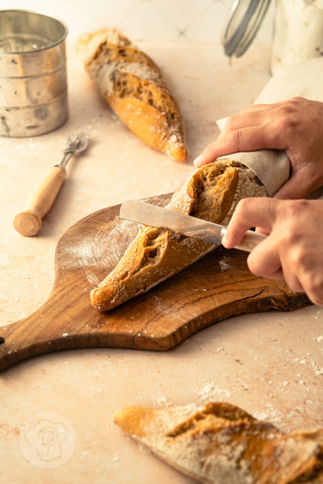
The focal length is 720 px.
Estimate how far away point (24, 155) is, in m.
1.005
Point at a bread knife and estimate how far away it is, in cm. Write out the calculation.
Location: (184, 224)
Opposite edges: (120, 207), (258, 243)
Size in pixels = sqrt((258 - 120)**2 + (243 - 207)**2) = 143 px
Real size ~ 14.9 cm
Depth = focal length * real size / size in pixels = 720 * 14.9 / 143 = 75.0 cm
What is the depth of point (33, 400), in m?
0.676
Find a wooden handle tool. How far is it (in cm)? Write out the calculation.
Location: (47, 190)
Opposite edges: (20, 233), (83, 133)
Size in pixels = sqrt((83 - 20)**2 + (233 - 133)**2) = 118 px
Real size ~ 14.6 cm
Depth = focal length * real size / size in pixels = 720 * 14.6 / 118 = 89.1 cm
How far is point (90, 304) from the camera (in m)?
0.744
